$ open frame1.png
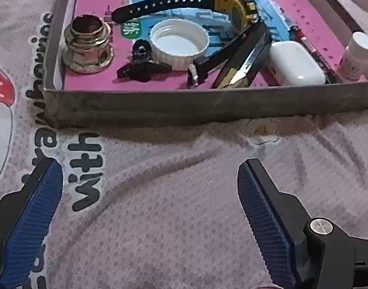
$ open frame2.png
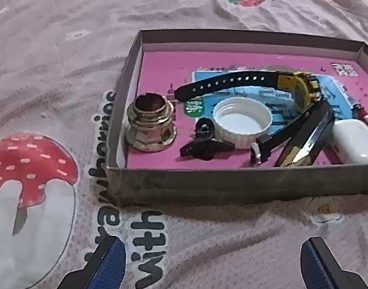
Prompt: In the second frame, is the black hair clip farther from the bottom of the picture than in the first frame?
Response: No.

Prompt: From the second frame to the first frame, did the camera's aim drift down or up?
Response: Down.

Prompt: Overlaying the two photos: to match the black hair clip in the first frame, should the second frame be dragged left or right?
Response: Left.

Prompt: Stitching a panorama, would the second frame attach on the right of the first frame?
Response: No.

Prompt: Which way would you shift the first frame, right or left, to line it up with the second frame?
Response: Right.

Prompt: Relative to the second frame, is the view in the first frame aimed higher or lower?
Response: Lower.

